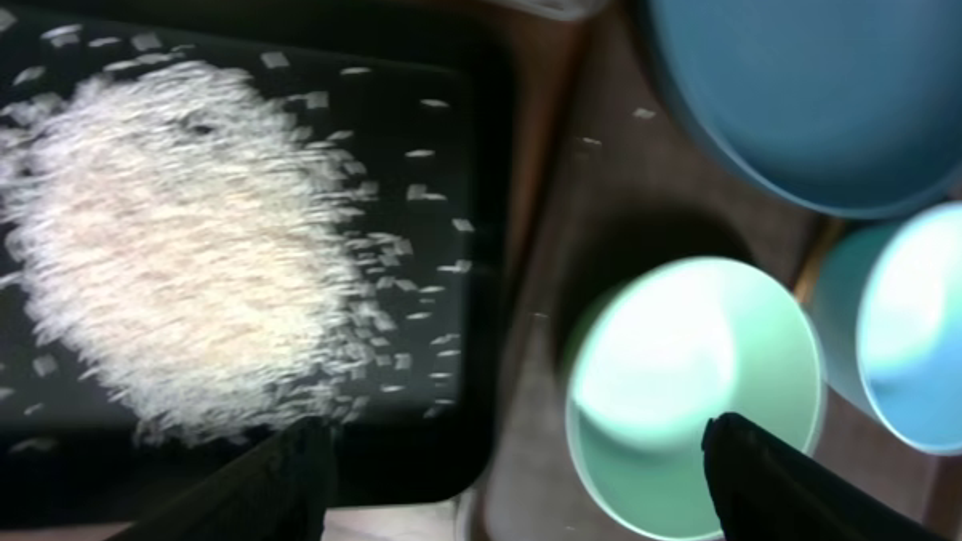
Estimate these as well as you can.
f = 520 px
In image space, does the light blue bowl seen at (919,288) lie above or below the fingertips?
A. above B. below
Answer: A
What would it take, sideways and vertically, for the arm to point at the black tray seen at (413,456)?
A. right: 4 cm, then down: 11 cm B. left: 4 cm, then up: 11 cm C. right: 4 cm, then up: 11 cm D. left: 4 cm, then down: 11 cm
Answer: D
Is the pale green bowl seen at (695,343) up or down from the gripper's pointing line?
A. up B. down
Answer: B
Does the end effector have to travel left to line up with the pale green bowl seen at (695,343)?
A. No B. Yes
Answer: A
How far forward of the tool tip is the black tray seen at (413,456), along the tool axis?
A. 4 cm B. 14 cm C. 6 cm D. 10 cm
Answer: D
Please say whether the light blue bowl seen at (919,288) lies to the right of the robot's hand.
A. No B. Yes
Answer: B
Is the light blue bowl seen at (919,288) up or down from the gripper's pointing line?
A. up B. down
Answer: B
